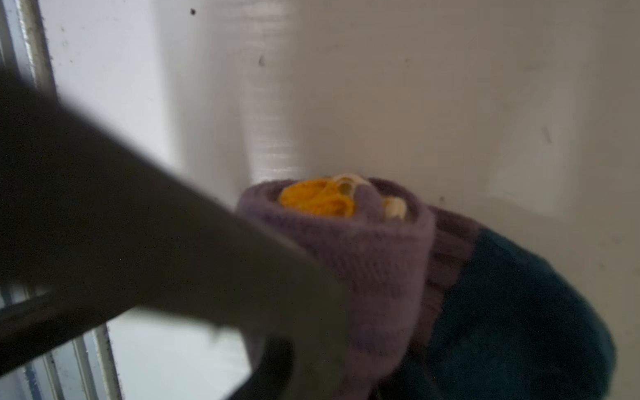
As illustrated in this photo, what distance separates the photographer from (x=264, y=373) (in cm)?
7.2

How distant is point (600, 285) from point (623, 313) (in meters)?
0.011

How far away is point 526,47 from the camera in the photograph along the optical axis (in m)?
0.072

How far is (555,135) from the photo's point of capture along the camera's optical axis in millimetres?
76

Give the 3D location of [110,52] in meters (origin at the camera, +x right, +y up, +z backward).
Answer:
(-0.081, 0.054, -0.109)

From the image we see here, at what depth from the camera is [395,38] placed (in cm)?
8.0

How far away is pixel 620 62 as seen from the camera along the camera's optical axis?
6.8 cm

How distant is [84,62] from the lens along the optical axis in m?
0.113

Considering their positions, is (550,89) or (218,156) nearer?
(550,89)

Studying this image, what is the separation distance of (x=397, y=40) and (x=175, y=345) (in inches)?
6.28

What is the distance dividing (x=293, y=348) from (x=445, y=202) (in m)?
0.061

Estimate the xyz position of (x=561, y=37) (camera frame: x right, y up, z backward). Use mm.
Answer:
(63, 40, -70)

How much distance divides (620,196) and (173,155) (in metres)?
0.148

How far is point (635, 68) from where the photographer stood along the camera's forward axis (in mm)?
67

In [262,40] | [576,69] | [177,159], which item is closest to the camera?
[576,69]

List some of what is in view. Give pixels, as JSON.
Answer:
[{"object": "mustard-yellow core", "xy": [317, 199]}]

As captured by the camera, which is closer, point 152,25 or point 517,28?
point 517,28

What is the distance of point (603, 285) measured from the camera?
82 mm
